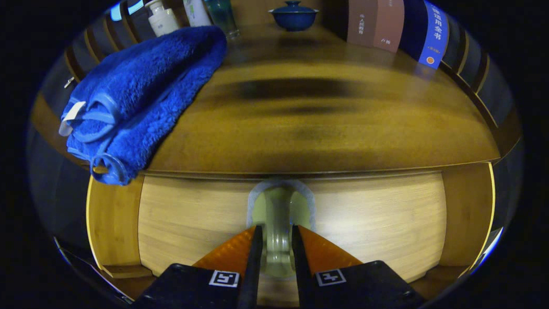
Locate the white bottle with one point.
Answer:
(162, 15)

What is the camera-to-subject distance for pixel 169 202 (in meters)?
0.21

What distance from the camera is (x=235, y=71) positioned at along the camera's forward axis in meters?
0.14

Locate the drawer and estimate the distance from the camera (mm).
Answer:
[372,216], 168 mm

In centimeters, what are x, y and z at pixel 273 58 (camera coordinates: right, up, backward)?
(-0.1, 10.6, -14.0)

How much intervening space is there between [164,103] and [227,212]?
0.517ft

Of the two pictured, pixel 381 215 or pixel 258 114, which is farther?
pixel 381 215

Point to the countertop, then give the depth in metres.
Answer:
[315,122], 0.094 metres

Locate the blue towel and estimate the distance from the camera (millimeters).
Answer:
(143, 95), 77 millimeters

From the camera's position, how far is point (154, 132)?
9.1cm

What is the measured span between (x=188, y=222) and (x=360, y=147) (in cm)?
22.3

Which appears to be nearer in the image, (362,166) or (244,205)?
(362,166)

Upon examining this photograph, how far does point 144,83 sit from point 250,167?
0.09 m

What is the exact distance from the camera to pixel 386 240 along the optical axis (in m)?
0.15

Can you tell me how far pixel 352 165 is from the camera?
0.257 ft

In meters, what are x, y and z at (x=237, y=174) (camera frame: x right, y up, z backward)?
(-0.019, -0.012, -0.084)

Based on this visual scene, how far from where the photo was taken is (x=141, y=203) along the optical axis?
0.688 ft

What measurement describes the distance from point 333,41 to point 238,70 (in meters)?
0.13

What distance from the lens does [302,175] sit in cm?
8.2

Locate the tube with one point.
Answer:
(196,9)

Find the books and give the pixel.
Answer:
(388, 14)

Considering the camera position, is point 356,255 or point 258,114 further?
point 356,255

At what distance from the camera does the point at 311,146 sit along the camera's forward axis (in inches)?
3.40
